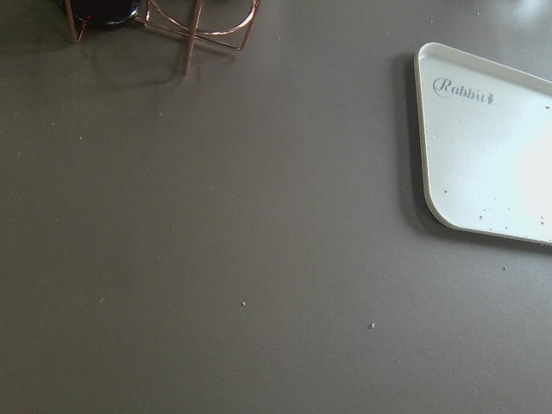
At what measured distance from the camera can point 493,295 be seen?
389mm

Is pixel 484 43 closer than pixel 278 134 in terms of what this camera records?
No

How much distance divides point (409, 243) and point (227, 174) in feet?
0.592

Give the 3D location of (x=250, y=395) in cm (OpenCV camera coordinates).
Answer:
(-1.9, 13.4, 28.8)

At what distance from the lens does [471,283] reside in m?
0.385

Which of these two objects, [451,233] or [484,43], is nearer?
[451,233]

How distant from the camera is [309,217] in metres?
0.349

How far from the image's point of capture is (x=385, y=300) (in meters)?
0.348

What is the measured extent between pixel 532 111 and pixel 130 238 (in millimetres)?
490

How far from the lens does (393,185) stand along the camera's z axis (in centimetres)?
39.0

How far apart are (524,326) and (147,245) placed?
1.186ft

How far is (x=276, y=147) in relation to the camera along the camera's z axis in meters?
0.360

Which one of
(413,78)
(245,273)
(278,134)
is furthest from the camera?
(413,78)

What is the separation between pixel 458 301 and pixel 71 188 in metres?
0.344

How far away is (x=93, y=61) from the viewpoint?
0.327 meters

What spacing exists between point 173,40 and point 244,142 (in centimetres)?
11.3

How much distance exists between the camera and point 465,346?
0.361 metres

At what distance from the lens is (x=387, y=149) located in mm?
401

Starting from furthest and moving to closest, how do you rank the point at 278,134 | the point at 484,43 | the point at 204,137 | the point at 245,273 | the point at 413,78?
the point at 484,43 > the point at 413,78 > the point at 278,134 > the point at 204,137 > the point at 245,273

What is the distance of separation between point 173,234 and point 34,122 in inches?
5.19

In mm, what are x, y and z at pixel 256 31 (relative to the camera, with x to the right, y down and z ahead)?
(-19, -174, 393)

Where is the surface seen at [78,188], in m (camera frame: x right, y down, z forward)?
(-0.145, -0.015, 0.293)
